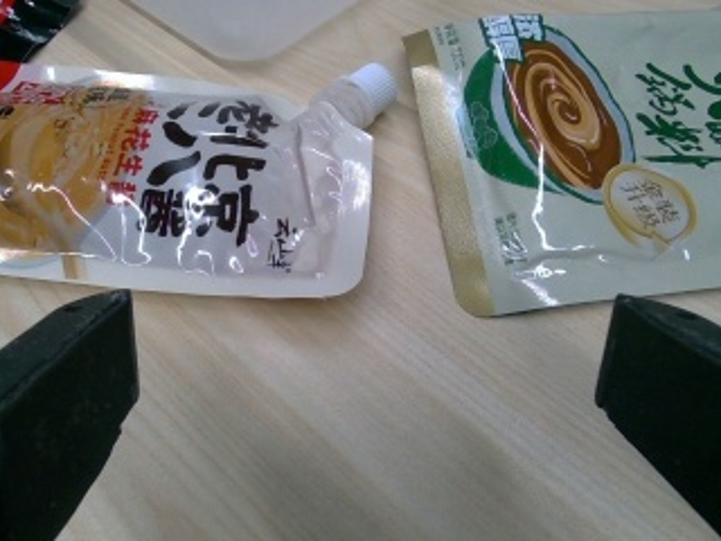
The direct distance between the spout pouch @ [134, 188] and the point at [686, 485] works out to 5.7 inches.
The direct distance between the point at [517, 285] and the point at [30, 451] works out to 4.9 inches.
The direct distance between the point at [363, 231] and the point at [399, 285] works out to 0.8 inches.
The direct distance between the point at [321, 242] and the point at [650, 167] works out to 4.2 inches.
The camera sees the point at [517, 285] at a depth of 5.7 inches.
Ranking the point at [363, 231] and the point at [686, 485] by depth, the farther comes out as the point at [363, 231].
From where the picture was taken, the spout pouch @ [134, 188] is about 5.6 inches away.
